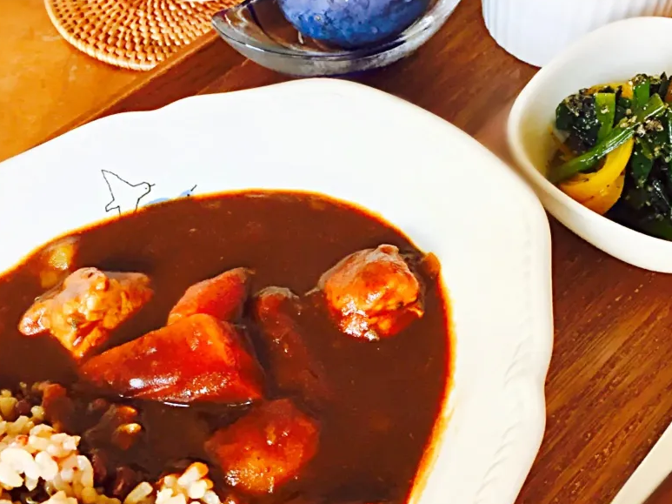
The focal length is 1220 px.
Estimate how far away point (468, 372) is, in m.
0.327
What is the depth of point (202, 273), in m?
0.358
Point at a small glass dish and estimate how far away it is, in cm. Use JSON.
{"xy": [336, 60], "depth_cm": 38.6}
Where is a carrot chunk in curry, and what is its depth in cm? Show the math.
Pixel: (182, 365)
Endpoints: (82, 370), (257, 363)
Span in pixels = sqrt((257 - 82)^2 + (370 - 363)^2) = 175 px
True span: about 4.8 cm
Distance = focal length * true span / span in pixels = 1220 * 4.8 / 175 = 33.5 cm
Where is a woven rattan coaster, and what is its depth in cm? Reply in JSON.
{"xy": [118, 4], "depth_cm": 44.2}
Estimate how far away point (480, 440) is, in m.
0.309
